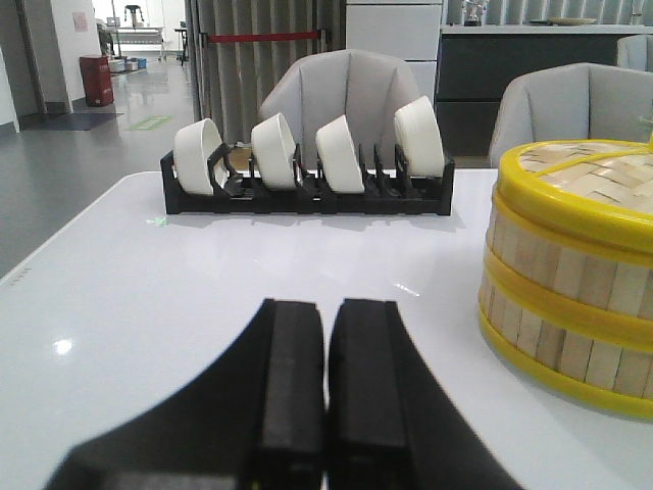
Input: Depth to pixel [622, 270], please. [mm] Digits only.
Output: 321
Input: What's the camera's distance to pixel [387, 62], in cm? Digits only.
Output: 150.5
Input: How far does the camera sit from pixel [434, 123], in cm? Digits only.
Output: 67.7
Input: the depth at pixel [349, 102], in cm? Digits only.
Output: 155.4
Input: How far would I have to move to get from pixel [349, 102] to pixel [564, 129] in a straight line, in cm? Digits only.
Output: 67.9
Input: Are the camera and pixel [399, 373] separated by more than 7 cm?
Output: Yep
